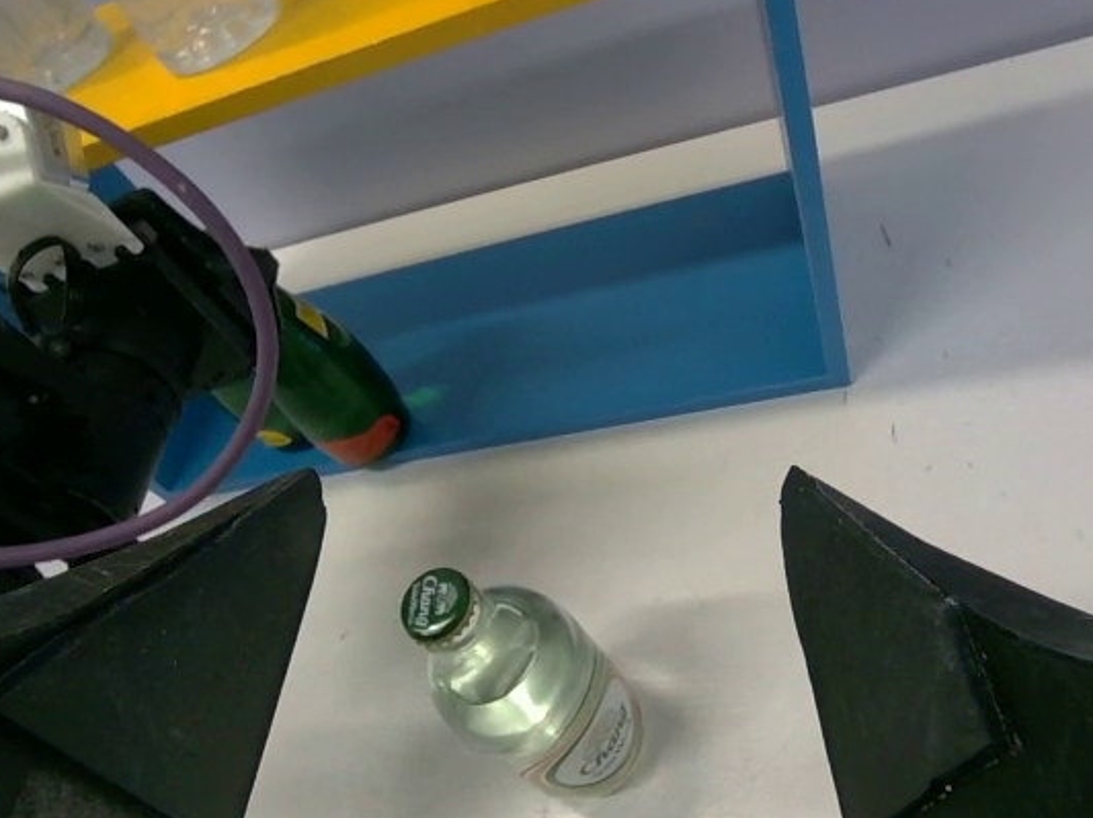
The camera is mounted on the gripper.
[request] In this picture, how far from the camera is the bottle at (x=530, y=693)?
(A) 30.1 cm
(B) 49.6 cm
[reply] (A)
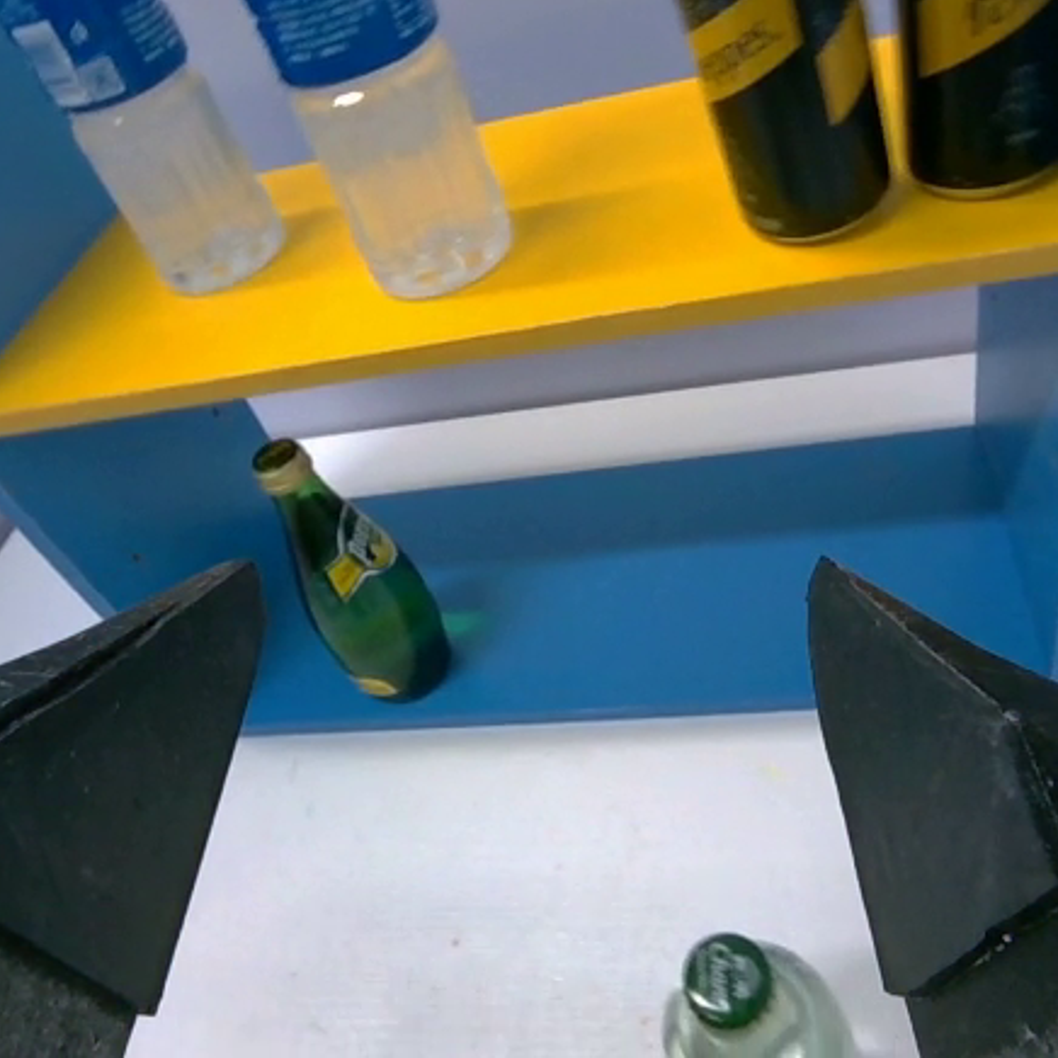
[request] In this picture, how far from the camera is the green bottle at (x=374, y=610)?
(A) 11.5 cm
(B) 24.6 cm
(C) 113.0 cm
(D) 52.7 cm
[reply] (D)
